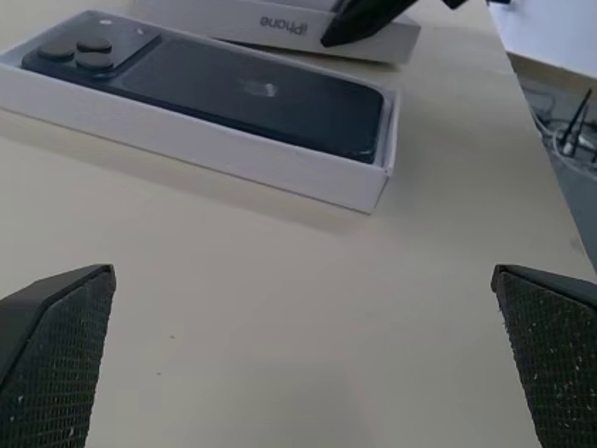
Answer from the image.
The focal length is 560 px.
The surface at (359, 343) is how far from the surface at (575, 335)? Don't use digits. ninety-two millimetres
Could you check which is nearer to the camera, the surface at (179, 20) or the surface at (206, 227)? the surface at (206, 227)
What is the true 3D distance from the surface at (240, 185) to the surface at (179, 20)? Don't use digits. one hundred sixty-nine millimetres
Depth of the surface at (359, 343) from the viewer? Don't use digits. one hundred sixty-seven millimetres
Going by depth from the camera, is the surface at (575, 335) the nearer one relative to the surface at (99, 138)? yep
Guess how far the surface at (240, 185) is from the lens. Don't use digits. two hundred twenty-five millimetres
